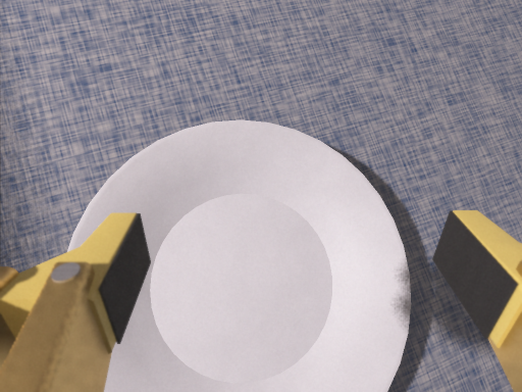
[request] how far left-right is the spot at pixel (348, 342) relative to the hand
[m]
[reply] right 0.047 m
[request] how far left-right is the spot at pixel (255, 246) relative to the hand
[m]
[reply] left 0.010 m
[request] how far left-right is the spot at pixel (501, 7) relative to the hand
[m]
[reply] right 0.205 m
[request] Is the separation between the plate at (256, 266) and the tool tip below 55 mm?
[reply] no
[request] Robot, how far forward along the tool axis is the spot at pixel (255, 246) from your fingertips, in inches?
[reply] 4.0 in
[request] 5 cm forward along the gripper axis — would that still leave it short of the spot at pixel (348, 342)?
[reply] yes
